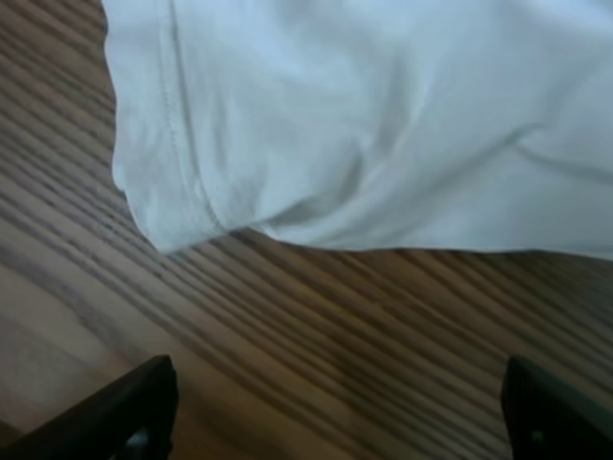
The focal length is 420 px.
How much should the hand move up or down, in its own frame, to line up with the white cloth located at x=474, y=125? Up 39 millimetres.
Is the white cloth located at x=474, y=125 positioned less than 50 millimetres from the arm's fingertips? No.
